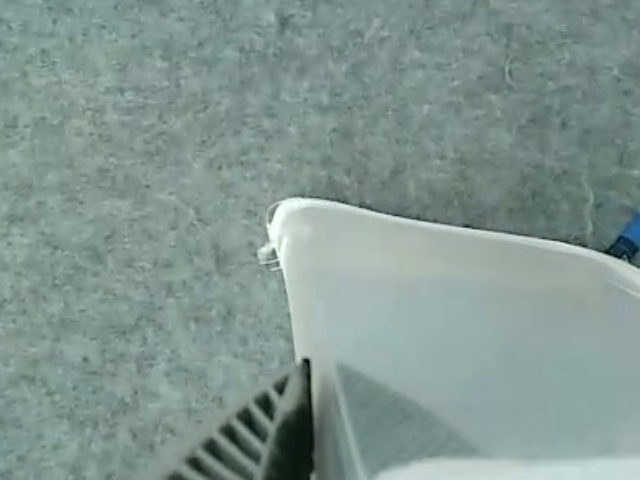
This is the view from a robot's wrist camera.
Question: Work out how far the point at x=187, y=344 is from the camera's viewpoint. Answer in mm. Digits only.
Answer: 288

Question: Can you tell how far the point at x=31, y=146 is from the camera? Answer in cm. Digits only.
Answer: 31.7

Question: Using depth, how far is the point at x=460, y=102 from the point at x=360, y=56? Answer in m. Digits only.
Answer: 0.047

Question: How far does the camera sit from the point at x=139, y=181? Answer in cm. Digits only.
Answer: 30.9

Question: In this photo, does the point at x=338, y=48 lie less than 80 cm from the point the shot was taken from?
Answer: Yes.

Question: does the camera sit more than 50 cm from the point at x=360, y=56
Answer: No.

